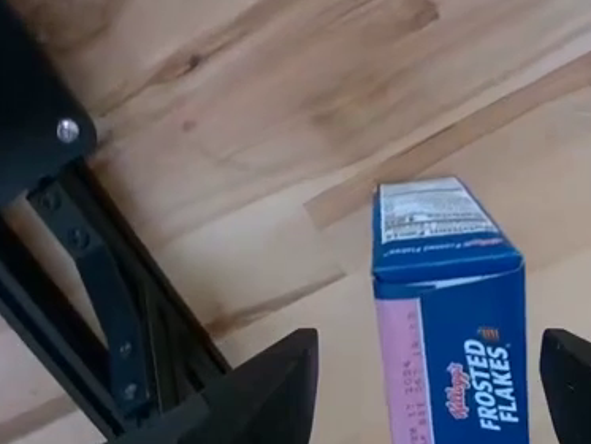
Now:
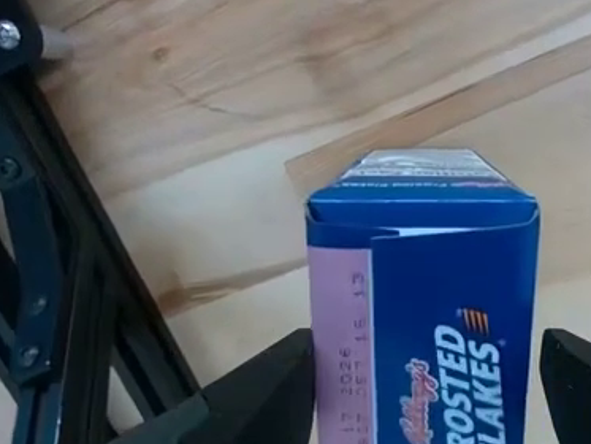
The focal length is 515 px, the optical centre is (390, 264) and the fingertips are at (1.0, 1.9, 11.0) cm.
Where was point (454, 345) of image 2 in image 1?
[477, 350]
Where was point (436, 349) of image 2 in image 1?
[466, 355]
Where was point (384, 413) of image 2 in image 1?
[435, 400]
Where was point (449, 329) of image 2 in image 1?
[473, 341]
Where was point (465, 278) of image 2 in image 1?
[481, 307]
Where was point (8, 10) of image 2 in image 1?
[67, 110]
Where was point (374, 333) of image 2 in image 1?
[425, 350]
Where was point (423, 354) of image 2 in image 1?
[458, 359]
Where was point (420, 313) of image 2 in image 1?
[454, 333]
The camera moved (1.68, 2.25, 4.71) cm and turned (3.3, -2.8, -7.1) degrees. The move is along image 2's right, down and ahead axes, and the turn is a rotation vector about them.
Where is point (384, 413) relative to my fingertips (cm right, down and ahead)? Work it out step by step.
Match in image 1: (435, 400)
Lens distortion: small
With the camera's turn undone = (435, 400) rotated by (-3.3, 2.8, 7.1) degrees = (442, 439)
Disparity in x = 442 − 384 = 58 px
Pixels from centre = 442 − 390 = 52 px
Depth = (focal length × move right − pixels from centre × move ahead) / disparity = (515 × 1.68 − 52 × 4.71) / 58 = (865.2 − 244.92) / 58 = 620.28 / 58 = 10.7 cm
Right of the camera = (x − centre x) × depth / focal length = (384 − 390) × 10.7 / 515 = -0.1 cm
Down from the camera = (y − centre y) × depth / focal length = (413 − 264) × 10.7 / 515 = 3.1 cm
Offset = (right, down, depth) − fingertips = (-0.1, 3.1, 10.7) − (1.0, 1.9, 11.0) = (-1.1, 1.2, -0.3) cm
Would the fingertips close on that exact spot? maybe
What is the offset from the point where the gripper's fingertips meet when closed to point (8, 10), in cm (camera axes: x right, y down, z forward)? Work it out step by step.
Match in image 1: (67, 110)
Lens distortion: small
With the camera's turn undone = (67, 110) rotated by (-3.3, 2.8, 7.1) degrees = (125, 110)
Disparity in x = 125 − 8 = 117 px
Pixels from centre = 125 − 390 = -265 px
Depth = (focal length × move right − pixels from centre × move ahead) / disparity = (515 × 1.68 − (-265) × 4.71) / 117 = (865.2 − (-1248.15)) / 117 = 2113.35 / 117 = 18.1 cm
Right of the camera ≈ -13.6 cm
Down from the camera ≈ -9.1 cm
Offset = (right, down, depth) − fingertips = (-13.6, -9.1, 18.1) − (1.0, 1.9, 11.0) = (-14.6, -11.0, 7.1) cm
Would the fingertips close on that exact spot? no
